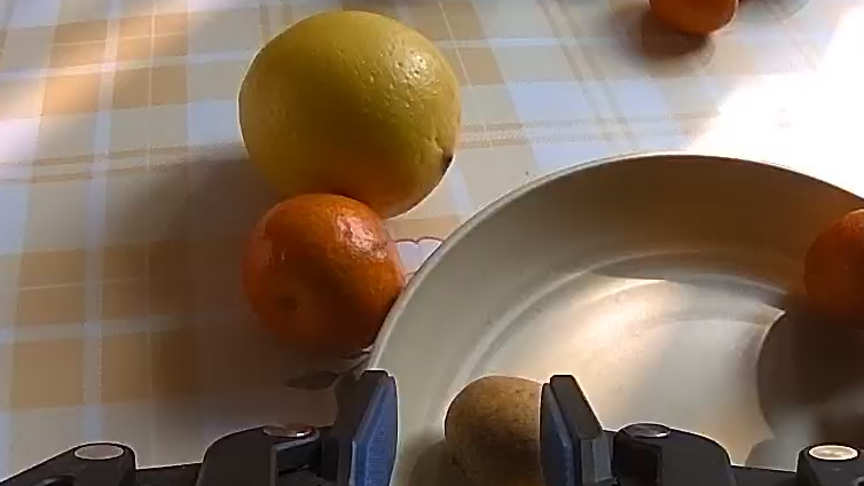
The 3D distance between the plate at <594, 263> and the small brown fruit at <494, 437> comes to 8.3 centimetres.
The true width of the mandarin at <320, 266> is 3.7 centimetres.
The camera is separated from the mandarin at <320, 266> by 19.0 centimetres.
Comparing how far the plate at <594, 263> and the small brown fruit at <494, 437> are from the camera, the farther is the plate.
